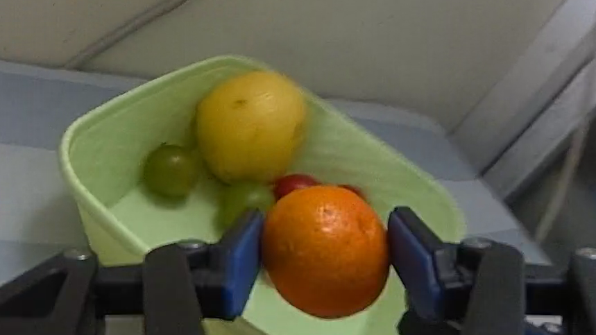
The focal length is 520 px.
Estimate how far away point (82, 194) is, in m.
0.162
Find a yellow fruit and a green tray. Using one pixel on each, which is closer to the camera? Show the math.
Yellow fruit: pixel (250, 125), depth ≈ 24.9 cm
Green tray: pixel (103, 150), depth ≈ 20.8 cm
Comparison: 20.8 < 24.9
Closer to the camera: green tray
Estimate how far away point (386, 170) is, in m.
0.303
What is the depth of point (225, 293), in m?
0.096
